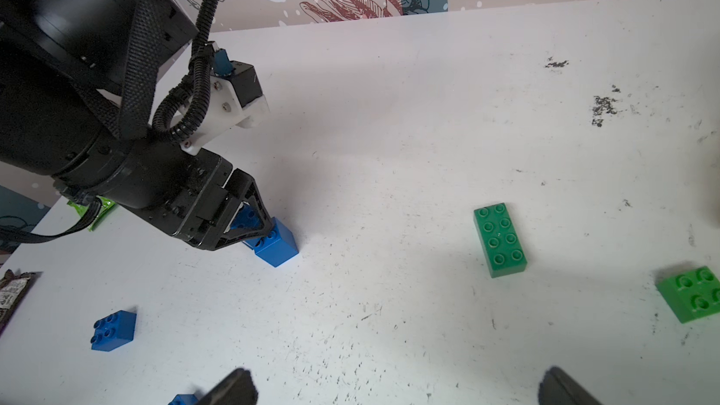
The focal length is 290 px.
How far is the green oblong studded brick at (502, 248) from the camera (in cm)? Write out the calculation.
Physical span ≈ 6.5 cm
Endpoints: (490, 206), (510, 273)
Span in the image = sqrt((510 - 490)^2 + (273 - 206)^2) = 70 px
Depth = focal length * physical span / span in the image = 290 * 6.5 / 70 = 26.9 cm
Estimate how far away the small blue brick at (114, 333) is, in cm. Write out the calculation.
Physical span ≈ 3.5 cm
Endpoints: (107, 316), (120, 345)
Span in the image = sqrt((120 - 107)^2 + (345 - 316)^2) = 32 px
Depth = focal length * physical span / span in the image = 290 * 3.5 / 32 = 31.7 cm
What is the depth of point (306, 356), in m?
0.288
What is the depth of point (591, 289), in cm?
26.1
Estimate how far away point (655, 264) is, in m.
0.258
